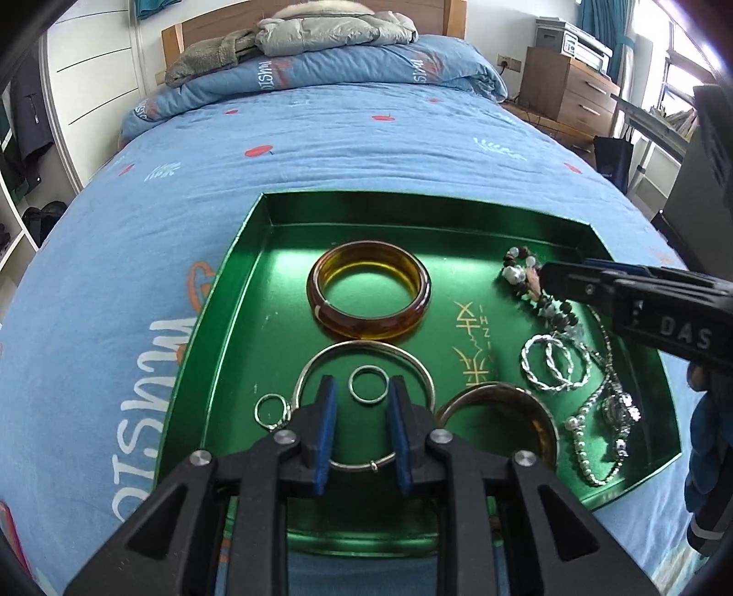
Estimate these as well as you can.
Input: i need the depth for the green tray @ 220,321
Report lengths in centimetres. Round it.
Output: Around 15 cm.
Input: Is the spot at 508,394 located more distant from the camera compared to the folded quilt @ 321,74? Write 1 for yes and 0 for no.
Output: 0
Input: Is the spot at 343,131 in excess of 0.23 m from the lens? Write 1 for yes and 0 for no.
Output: 1
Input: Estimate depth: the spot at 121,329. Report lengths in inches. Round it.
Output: Close to 6 in.
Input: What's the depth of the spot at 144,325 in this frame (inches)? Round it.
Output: Looks like 6 in.
